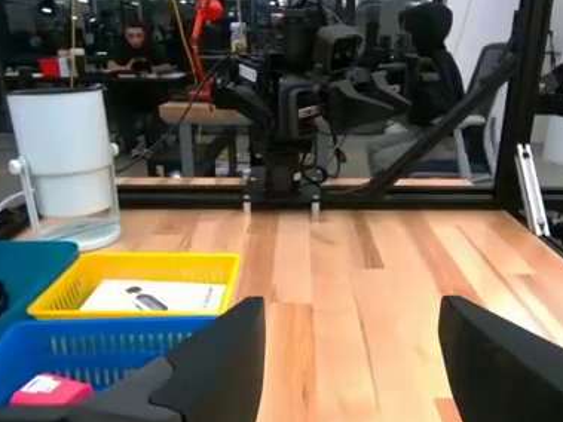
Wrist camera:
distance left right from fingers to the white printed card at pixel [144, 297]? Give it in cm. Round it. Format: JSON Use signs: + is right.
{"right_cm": -16}

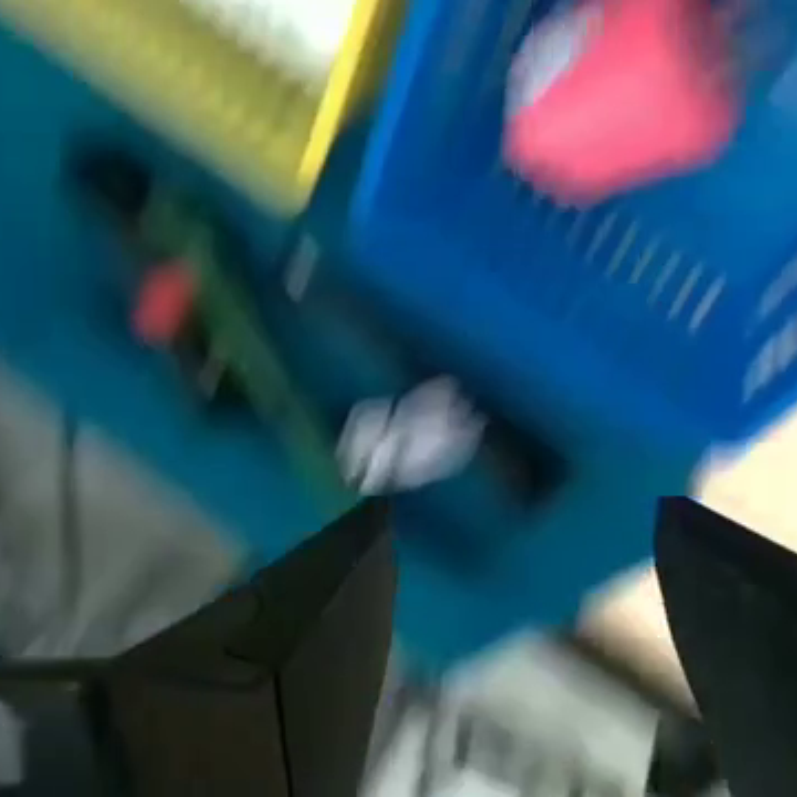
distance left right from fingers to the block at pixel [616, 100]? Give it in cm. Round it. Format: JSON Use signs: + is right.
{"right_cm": 2}

